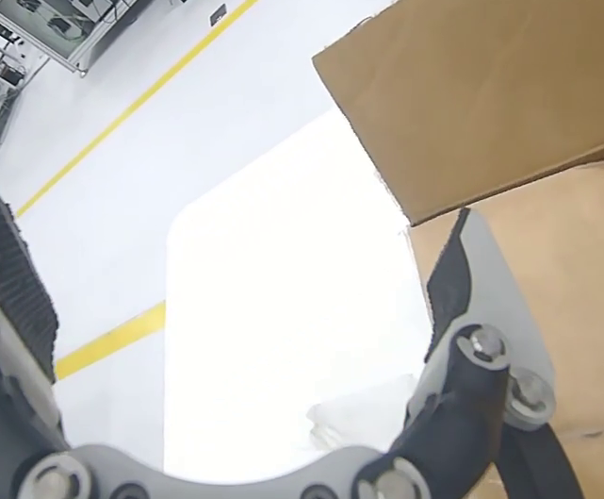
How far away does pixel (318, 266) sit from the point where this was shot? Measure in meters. About 0.531 m.
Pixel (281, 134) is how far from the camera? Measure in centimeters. About 161.1 cm.
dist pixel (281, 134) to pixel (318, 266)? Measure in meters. About 1.166 m.
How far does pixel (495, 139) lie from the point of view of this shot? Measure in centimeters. About 26.0 cm.
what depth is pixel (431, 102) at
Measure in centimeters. About 25.1 cm.
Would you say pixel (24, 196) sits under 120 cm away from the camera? No.
